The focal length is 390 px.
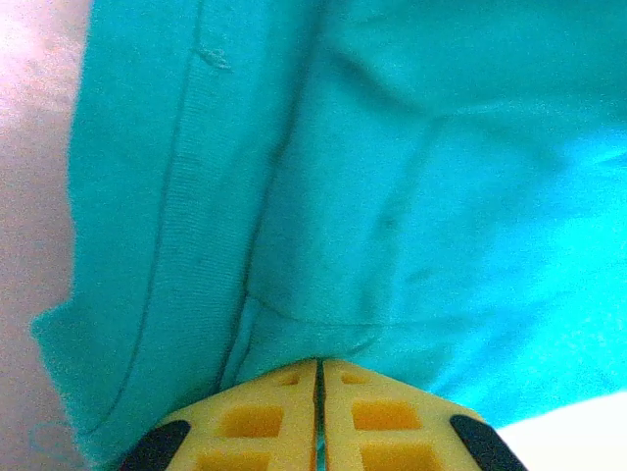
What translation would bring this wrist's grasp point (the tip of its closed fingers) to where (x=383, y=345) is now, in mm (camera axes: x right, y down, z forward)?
(16, -7, 3)

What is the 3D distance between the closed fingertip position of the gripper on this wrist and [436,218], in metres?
0.049

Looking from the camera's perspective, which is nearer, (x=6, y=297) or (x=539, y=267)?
(x=6, y=297)

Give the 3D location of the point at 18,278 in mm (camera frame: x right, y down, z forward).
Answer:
(-49, 7, 64)

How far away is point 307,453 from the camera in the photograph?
56 millimetres

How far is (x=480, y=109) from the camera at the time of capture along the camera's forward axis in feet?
0.303

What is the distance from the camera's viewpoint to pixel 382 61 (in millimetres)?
79

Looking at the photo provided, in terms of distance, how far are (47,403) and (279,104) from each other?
0.069m

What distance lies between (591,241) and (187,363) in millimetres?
120

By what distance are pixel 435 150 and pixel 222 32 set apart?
53mm

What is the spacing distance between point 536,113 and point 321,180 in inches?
2.42

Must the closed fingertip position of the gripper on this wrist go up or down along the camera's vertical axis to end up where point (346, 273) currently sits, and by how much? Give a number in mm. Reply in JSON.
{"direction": "up", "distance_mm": 26}

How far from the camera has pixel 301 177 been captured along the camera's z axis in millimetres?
79

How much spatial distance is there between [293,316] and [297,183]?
28mm

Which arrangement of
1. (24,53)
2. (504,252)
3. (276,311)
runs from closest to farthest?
(24,53), (276,311), (504,252)

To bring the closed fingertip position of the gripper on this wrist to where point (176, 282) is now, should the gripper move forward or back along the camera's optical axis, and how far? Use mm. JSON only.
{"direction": "back", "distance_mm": 22}

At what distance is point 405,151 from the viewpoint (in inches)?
3.44

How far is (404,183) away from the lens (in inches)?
3.51

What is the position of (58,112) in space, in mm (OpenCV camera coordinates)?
(-42, -20, 63)

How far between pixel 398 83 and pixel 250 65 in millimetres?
32

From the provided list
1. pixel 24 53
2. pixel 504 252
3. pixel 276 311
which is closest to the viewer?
pixel 24 53

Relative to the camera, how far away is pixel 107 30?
0.205 feet

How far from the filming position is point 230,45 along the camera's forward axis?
69 millimetres

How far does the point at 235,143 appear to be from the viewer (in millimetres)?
74

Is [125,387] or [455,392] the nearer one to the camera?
[125,387]

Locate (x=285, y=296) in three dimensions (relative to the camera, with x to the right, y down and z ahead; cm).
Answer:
(-0.6, 1.3, 8.2)
